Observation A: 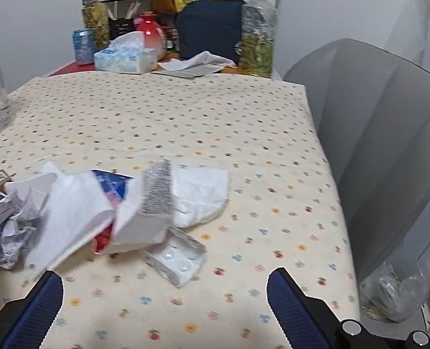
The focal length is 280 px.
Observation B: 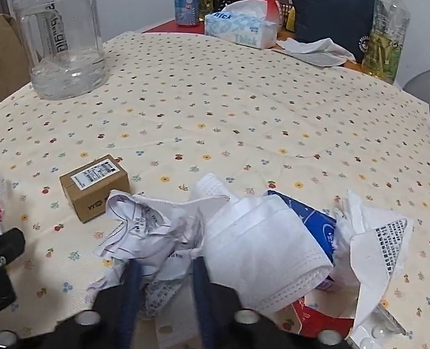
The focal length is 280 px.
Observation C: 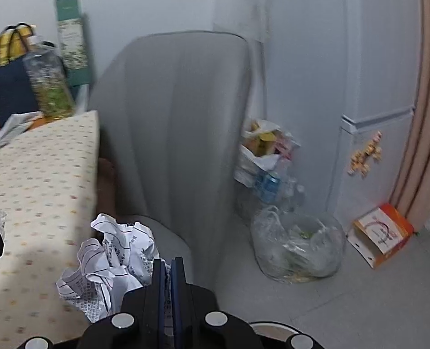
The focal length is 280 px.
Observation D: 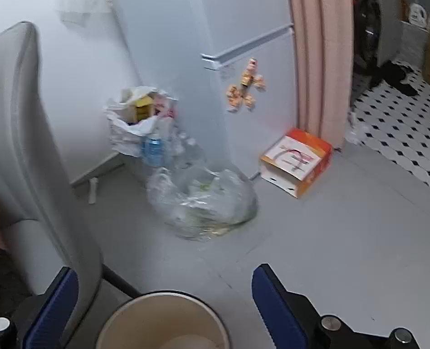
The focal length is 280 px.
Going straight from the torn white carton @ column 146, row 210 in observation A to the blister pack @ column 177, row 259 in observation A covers 5.8 cm.
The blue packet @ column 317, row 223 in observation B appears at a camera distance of 17.9 cm.
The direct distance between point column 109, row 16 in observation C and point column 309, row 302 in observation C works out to 128.9 cm.
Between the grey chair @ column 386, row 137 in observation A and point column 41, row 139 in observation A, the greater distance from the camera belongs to the grey chair @ column 386, row 137 in observation A.
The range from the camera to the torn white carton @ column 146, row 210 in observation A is 18.3 cm.
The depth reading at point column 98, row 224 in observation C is 13.7 cm.
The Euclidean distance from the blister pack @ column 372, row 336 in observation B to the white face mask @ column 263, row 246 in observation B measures 11.0 cm.
